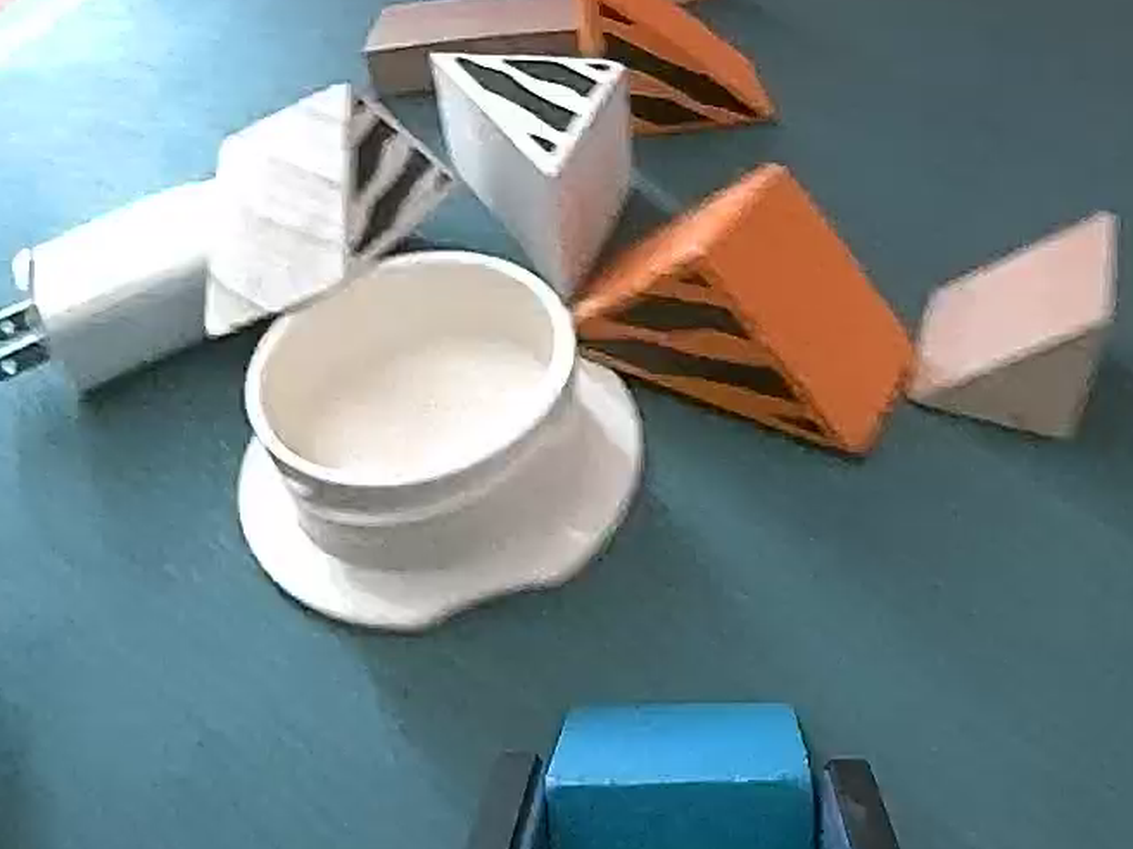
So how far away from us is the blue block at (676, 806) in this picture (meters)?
I'd estimate 0.11 meters.
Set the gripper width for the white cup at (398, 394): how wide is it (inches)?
2 inches wide.
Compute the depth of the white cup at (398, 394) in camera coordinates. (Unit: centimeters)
Estimated at 16 centimeters.
